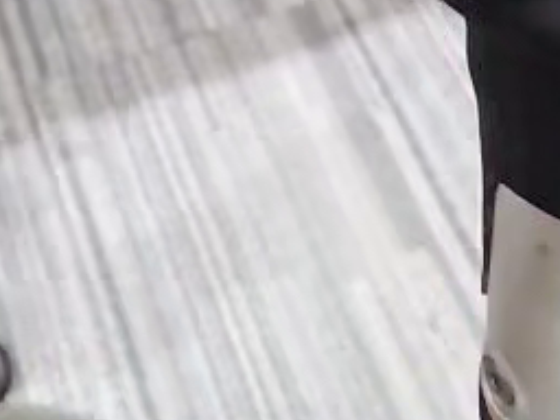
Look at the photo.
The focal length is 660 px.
The point at (57, 248): less than 100 cm from camera?
yes
For the log: distance between the point at (270, 381) and the point at (222, 62), in centimeters? No need to be exact. Reply in plain English.
roughly 30 cm
Could you tell me how far apart the point at (401, 237) and the point at (138, 29) really are, in centimeters? No need to be exact. Reply in plain English.
Looks like 33 cm.
